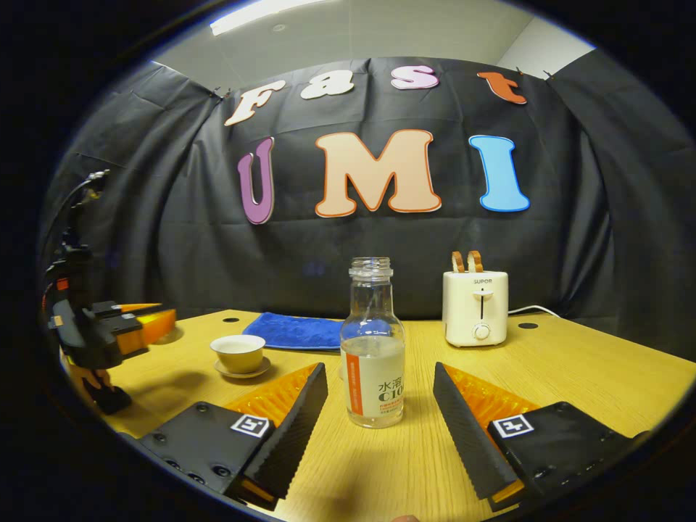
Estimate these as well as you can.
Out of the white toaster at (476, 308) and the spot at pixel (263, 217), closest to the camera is the white toaster at (476, 308).
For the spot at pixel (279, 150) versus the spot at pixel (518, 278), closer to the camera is the spot at pixel (518, 278).
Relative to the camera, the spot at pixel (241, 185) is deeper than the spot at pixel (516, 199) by 205 mm.
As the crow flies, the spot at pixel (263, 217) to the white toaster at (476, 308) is 664 mm.
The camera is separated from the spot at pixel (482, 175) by 499 mm.
